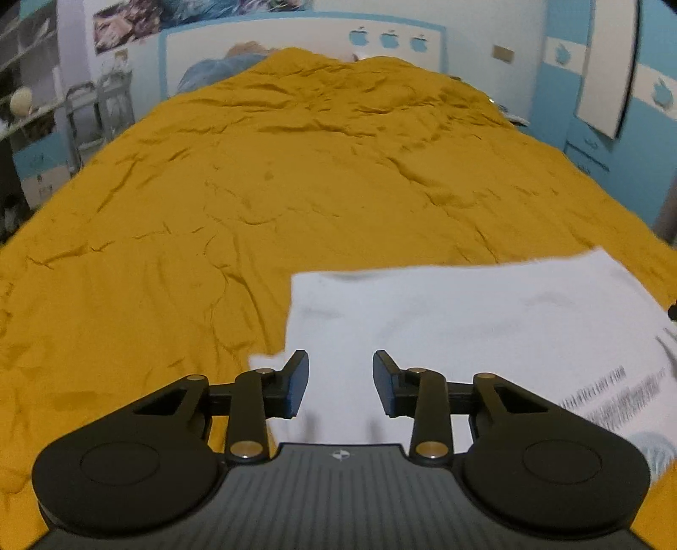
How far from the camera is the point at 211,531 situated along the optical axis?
0.124ft

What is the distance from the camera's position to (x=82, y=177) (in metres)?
0.53

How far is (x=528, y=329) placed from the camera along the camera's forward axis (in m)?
0.29

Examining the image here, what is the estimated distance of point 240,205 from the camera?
0.46 m

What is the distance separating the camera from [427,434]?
0.07 m

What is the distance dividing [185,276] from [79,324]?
0.15 meters

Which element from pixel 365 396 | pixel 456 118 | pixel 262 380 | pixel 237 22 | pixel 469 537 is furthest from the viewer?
pixel 237 22

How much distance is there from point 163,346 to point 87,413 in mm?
105

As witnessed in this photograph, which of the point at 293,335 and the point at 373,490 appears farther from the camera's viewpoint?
the point at 293,335

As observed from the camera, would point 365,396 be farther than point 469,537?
Yes

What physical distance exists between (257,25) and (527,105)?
1.91 m

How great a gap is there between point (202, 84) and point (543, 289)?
1300mm

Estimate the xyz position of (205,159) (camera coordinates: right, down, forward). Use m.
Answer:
(-0.302, -0.284, 0.631)

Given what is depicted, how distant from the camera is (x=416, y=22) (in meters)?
1.31

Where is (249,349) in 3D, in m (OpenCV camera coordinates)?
(-0.081, 0.059, 0.277)

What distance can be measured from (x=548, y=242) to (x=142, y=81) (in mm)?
2054

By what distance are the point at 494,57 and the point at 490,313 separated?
2132mm

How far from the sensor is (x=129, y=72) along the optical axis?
117.0 centimetres

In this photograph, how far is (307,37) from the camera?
51.57 inches

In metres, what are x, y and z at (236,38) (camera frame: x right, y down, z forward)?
(-0.549, -1.323, 1.249)

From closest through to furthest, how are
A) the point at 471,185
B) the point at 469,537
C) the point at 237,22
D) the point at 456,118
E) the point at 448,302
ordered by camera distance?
the point at 469,537 → the point at 448,302 → the point at 471,185 → the point at 456,118 → the point at 237,22

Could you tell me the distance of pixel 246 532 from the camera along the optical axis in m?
0.04

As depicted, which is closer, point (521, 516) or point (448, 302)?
point (521, 516)
